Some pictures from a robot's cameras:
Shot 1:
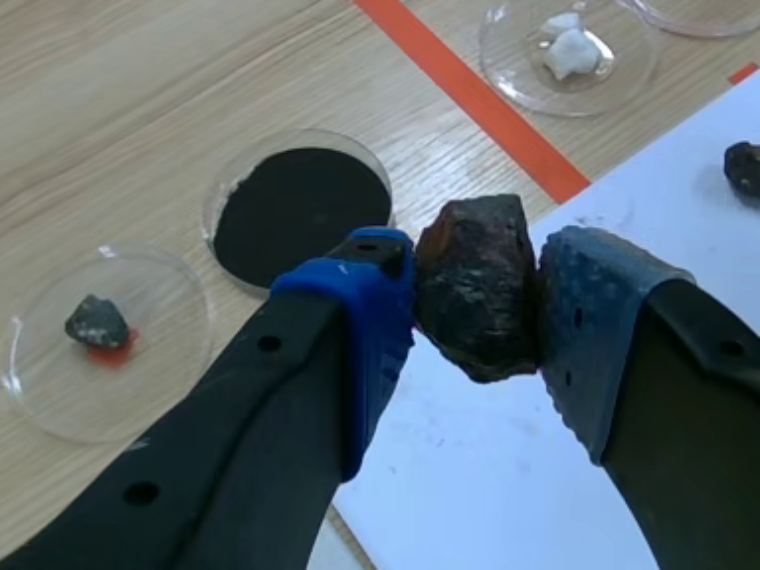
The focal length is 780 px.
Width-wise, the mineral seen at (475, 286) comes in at 2.2 cm.
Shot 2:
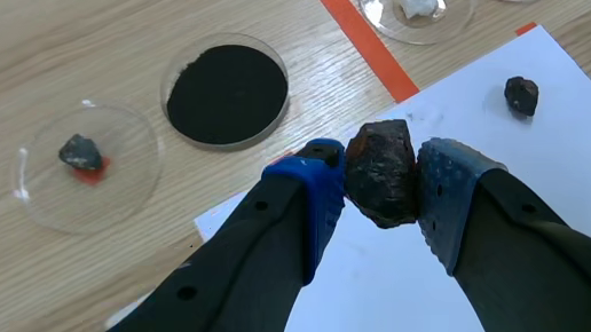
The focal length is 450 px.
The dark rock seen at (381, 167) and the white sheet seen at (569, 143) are 23.1 cm apart.
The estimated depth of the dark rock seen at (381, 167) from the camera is 14.0 cm.
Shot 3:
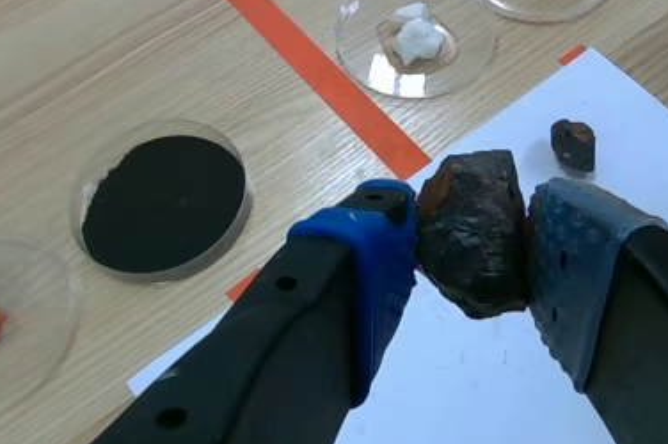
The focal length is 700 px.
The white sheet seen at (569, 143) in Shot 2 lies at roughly 31.7 cm from the camera.
